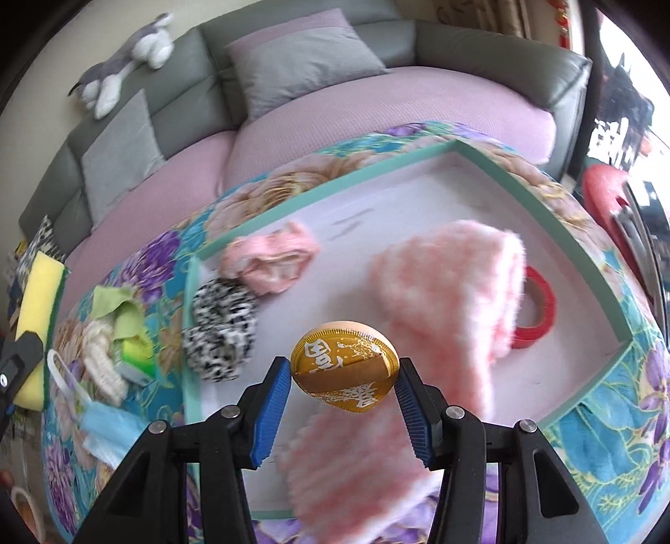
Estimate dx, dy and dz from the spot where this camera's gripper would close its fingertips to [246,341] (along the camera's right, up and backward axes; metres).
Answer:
(-0.064, 0.006, -0.033)

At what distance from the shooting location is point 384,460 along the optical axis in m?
0.098

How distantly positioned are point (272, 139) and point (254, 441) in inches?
19.60

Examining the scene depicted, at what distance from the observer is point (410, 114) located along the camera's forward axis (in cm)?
35.5

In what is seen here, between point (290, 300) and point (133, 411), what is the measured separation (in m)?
0.221

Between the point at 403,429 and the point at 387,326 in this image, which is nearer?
the point at 403,429

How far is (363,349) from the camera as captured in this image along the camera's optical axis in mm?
106

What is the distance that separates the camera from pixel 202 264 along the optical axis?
235mm

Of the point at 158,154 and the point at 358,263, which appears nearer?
the point at 358,263

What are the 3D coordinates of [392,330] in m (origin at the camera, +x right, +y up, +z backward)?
(0.033, -0.022, -0.156)

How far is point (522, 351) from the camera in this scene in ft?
0.415

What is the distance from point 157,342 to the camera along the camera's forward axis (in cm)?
22.6

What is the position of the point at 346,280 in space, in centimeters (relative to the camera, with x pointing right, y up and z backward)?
(0.5, 1.1, -19.1)

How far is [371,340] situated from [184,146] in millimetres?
964

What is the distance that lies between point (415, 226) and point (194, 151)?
0.738m

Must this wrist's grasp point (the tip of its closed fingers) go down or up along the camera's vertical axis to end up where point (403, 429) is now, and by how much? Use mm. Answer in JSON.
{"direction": "down", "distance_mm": 34}

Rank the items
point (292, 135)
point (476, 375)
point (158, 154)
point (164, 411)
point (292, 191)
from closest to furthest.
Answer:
1. point (476, 375)
2. point (164, 411)
3. point (292, 191)
4. point (292, 135)
5. point (158, 154)

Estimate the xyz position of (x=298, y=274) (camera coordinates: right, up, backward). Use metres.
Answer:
(-0.032, 0.016, -0.200)

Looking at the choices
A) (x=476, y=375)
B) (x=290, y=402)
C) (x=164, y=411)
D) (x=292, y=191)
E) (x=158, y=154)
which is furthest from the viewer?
(x=158, y=154)

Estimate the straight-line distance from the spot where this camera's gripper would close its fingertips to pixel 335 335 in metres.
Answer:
0.028

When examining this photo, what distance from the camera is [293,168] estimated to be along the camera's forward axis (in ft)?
1.046

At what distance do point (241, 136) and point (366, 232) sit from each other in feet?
1.766

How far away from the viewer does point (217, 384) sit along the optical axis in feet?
0.592

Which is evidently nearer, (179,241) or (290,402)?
(290,402)

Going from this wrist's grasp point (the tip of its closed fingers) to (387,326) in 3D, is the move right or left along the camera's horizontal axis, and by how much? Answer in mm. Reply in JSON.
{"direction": "right", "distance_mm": 29}

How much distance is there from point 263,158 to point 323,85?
0.356 m

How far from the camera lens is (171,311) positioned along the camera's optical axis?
243 mm
